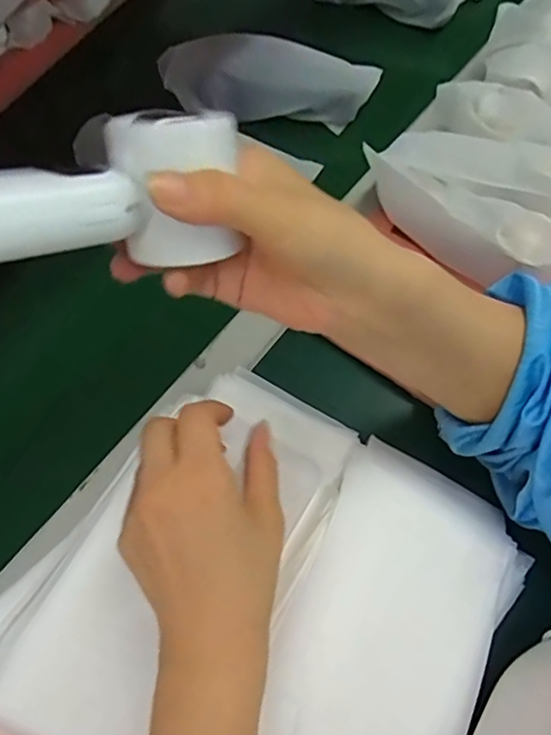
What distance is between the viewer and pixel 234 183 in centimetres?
24.1

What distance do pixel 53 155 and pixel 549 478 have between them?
631 millimetres

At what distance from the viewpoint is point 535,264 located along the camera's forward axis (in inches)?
17.80

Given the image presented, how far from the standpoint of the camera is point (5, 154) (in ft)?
2.17

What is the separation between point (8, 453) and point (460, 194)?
0.45 metres

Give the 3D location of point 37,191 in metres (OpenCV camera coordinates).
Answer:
(-0.081, -0.058, 0.208)

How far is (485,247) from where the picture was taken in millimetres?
462

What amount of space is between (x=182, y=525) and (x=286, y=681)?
135 mm

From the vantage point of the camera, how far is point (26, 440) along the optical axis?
1.767 feet

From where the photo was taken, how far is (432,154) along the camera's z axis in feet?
1.62

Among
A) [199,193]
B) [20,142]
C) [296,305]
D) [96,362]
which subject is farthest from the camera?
[20,142]

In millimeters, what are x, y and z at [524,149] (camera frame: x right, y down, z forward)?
(204, -173, 494)

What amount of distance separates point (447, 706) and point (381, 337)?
0.22m

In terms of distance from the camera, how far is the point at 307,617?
0.35 metres

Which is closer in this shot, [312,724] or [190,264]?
[190,264]

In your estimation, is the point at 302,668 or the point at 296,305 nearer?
the point at 296,305

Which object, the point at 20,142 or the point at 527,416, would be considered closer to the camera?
the point at 527,416

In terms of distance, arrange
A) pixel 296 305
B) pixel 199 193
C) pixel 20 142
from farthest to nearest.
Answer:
pixel 20 142 > pixel 296 305 > pixel 199 193

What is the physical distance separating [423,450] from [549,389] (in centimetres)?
11.5

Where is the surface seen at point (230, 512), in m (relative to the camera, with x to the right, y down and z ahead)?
(-0.022, 0.072, 0.274)

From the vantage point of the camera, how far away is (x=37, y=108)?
0.68 meters

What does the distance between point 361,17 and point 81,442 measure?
22.45 inches

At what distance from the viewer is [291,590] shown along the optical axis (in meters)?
0.35
